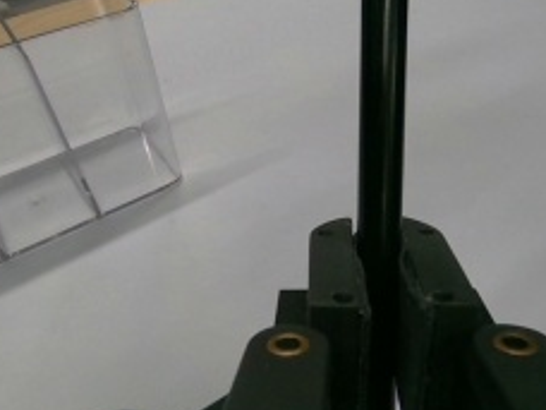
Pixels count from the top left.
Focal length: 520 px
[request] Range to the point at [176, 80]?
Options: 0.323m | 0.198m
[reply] 0.323m
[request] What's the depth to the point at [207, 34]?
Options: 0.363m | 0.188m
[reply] 0.363m
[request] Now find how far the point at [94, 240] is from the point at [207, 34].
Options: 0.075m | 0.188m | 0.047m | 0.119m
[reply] 0.188m
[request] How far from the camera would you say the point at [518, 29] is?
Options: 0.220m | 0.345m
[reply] 0.345m
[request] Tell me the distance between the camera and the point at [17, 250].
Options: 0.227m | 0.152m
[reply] 0.227m
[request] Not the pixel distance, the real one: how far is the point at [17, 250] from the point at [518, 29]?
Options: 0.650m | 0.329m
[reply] 0.329m
